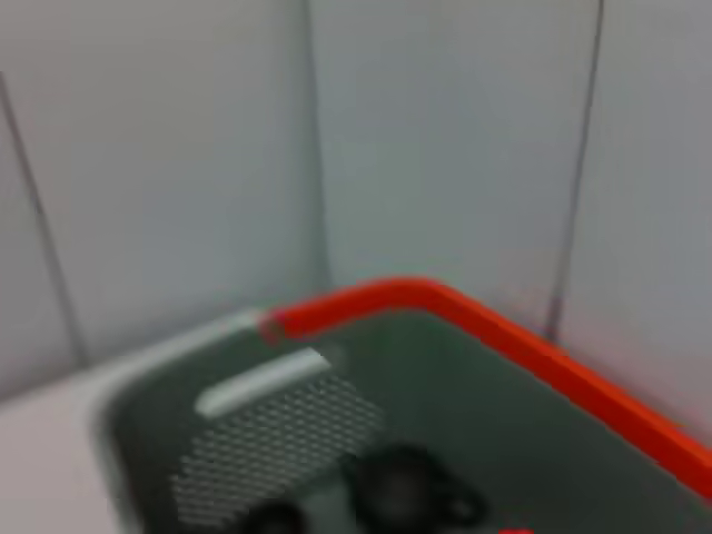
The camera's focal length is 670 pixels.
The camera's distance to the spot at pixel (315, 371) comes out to 20.6 inches.
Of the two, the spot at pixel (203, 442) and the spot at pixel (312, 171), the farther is the spot at pixel (312, 171).
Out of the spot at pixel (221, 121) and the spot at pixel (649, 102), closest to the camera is the spot at pixel (649, 102).
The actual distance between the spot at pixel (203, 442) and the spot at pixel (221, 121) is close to 14.5 inches.
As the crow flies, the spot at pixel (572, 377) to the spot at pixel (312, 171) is 18.1 inches.
